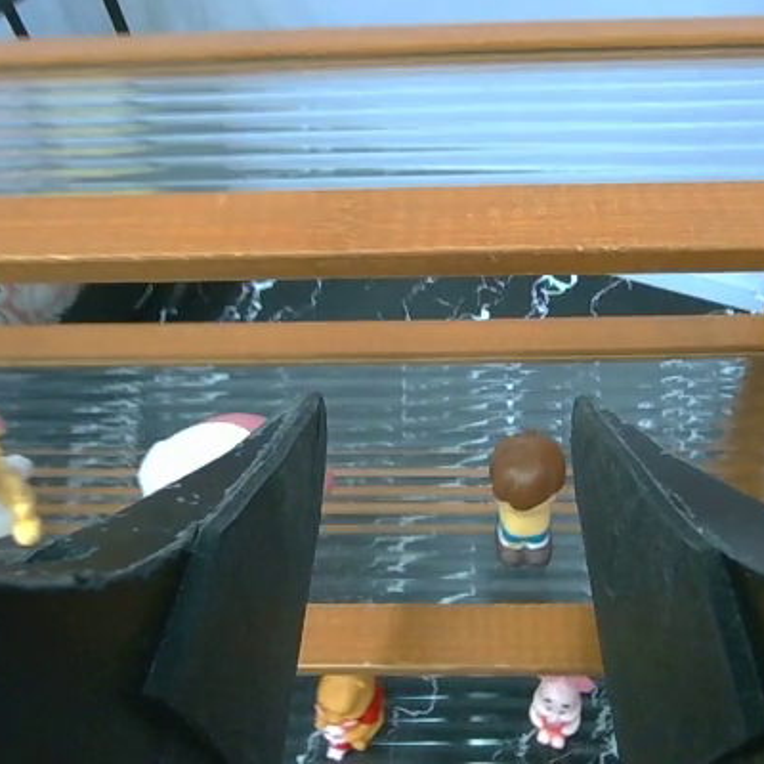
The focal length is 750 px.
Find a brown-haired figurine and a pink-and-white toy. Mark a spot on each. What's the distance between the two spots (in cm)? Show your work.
Brown-haired figurine: at (528, 459), depth ~ 22.3 cm
Pink-and-white toy: at (556, 705), depth ~ 30.9 cm
Offset across the image ~ 12.2 cm
Depth offset = 30.9 - 22.3 = 8.6 cm
Total distance = sqrt(offset across the image**2 + depth offset**2) = sqrt(12.2**2 + 8.6**2) = 14.9 cm
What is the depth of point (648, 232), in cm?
15.7
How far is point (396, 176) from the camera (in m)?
0.18
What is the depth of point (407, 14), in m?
0.51
